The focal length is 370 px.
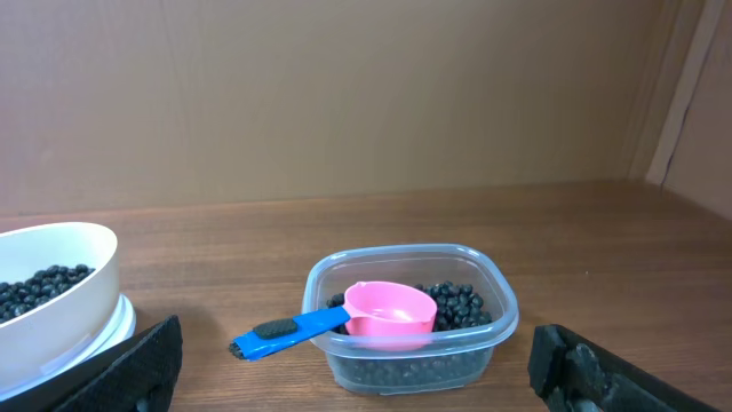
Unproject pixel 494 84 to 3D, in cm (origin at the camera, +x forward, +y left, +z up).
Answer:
(57.1, -20.5, 18.7)

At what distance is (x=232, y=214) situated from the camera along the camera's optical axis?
1.933 ft

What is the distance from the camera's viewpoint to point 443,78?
564mm

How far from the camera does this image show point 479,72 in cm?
56.2

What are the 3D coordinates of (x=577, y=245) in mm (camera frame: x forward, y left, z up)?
(466, -271, -51)

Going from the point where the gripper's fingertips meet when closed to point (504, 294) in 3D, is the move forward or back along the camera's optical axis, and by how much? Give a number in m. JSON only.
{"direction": "forward", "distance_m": 0.181}

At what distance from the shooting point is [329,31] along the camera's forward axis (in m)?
0.526

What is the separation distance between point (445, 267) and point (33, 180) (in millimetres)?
673

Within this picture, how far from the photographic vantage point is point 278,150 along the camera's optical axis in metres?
0.600

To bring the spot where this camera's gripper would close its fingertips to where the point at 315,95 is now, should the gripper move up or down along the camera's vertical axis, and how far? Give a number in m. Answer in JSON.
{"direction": "up", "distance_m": 0.202}

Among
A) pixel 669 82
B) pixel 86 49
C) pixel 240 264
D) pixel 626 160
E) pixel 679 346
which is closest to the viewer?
pixel 679 346

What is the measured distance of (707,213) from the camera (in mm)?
524

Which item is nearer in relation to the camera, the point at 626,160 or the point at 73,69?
the point at 73,69

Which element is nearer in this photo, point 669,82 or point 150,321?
point 150,321

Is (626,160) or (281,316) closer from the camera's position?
(281,316)

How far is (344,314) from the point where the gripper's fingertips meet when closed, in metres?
0.172

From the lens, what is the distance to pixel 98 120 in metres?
0.565

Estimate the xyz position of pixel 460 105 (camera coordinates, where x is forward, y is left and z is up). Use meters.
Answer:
(0.583, -0.154, 0.156)

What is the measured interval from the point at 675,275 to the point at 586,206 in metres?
0.175

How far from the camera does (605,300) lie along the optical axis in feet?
1.222

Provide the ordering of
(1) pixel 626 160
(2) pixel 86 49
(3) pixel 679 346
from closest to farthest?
(3) pixel 679 346 → (2) pixel 86 49 → (1) pixel 626 160

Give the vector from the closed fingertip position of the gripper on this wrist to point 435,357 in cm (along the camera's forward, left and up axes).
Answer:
(16.5, -5.1, -7.2)

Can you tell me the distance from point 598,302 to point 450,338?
222 millimetres

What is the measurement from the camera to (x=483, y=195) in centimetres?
61.2

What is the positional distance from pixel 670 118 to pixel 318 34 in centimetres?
57.4

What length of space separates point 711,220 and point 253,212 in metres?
0.661

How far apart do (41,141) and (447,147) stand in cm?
64.4
